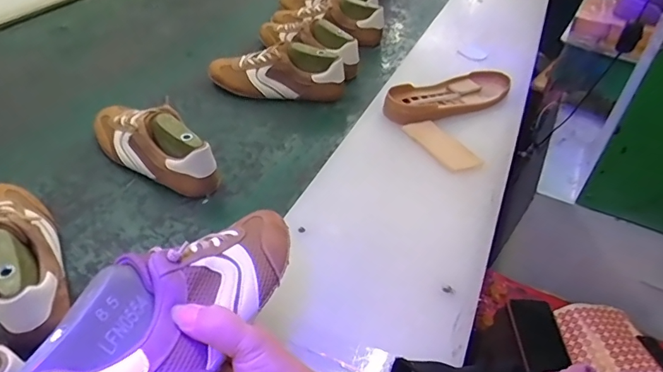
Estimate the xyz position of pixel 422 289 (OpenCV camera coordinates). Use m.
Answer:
(0.101, 0.114, 0.510)

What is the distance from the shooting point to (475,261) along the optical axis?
537 millimetres

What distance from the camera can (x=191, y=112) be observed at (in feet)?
2.843

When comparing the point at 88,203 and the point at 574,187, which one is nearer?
the point at 88,203

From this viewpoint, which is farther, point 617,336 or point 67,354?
point 617,336

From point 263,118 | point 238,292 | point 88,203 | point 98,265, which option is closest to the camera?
point 238,292

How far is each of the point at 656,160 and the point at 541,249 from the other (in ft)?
0.808

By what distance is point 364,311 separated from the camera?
477 mm

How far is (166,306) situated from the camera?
30.8cm

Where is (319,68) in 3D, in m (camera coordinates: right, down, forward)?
(-0.022, -0.224, 0.879)

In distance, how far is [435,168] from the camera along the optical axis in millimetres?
675

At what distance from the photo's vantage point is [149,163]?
0.685 m

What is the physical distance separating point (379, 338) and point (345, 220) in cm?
16.6

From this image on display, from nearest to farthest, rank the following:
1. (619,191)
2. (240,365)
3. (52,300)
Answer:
(240,365)
(52,300)
(619,191)

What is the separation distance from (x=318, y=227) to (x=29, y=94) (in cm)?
67.3

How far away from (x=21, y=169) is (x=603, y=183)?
0.915 meters

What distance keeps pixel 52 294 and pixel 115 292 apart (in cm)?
25.0

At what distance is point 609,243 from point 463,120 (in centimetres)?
32.9

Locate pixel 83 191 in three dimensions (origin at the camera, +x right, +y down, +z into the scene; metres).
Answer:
(-0.367, 0.008, 0.685)

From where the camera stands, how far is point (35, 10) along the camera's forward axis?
1.136m

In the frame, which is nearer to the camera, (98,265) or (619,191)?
(98,265)

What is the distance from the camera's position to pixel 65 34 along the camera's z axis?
114.2 centimetres

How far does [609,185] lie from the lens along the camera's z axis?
0.740 m
